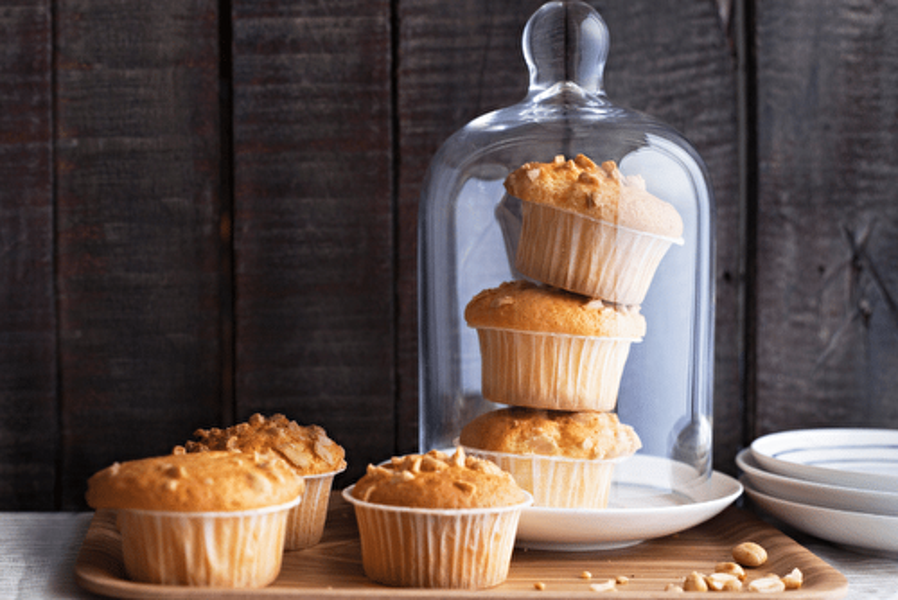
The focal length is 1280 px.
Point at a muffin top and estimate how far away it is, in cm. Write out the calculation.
Position in the image: (196, 484)
Edge pixels: (88, 487), (302, 480)
Apparent size = √((302 − 88)² + (487 − 480)²) = 214 px
Actual size ≈ 8.2 cm
Depth = focal length × actual size / apparent size = 1280 × 8.2 / 214 = 49.0 cm
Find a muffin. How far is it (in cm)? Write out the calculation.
Position in the image: (200, 516)
Edge pixels: (88, 503), (286, 521)
Apparent size = √((286 − 88)² + (521 − 503)²) = 199 px
Actual size ≈ 7.6 cm
Depth = focal length × actual size / apparent size = 1280 × 7.6 / 199 = 48.9 cm
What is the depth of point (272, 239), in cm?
65.7
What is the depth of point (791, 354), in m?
0.670
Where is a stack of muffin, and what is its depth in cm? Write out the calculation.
Position in the image: (568, 327)
Edge pixels: (536, 503), (593, 162)
Apparent size = √((593 − 536)² + (503 − 162)²) = 346 px
Actual size ≈ 15.1 cm
Depth = focal length × actual size / apparent size = 1280 × 15.1 / 346 = 55.9 cm
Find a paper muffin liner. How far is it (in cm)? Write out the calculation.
Position in the image: (437, 545)
Edge pixels: (361, 541), (512, 548)
Apparent size = √((512 − 361)² + (548 − 541)²) = 151 px
Actual size ≈ 5.9 cm
Depth = focal length × actual size / apparent size = 1280 × 5.9 / 151 = 50.0 cm
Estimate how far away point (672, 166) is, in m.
0.589
